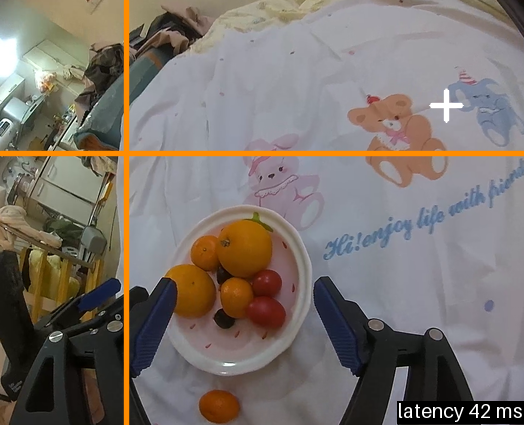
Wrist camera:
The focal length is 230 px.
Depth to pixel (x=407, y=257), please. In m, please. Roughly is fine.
about 0.16 m

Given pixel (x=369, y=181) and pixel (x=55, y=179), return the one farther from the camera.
pixel (x=55, y=179)

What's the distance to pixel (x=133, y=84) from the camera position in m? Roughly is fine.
about 0.51 m

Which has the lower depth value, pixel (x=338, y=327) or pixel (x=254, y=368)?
pixel (x=338, y=327)

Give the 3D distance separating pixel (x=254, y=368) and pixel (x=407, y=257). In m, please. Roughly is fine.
about 0.17 m

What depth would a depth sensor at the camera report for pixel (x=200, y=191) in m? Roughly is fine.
about 0.33 m

